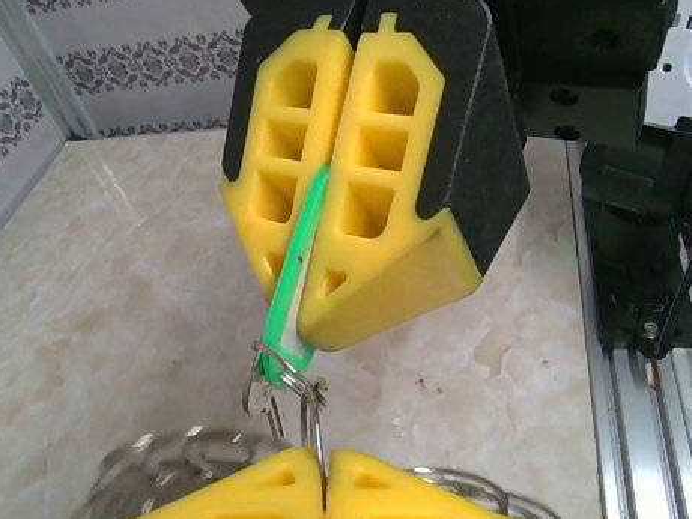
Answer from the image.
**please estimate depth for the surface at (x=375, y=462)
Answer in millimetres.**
86mm

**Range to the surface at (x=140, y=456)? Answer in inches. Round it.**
19in

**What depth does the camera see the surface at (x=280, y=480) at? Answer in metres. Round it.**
0.08m

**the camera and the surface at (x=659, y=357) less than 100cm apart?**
yes

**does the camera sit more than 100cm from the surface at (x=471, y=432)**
no

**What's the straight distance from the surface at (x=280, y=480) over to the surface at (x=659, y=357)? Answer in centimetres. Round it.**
45cm

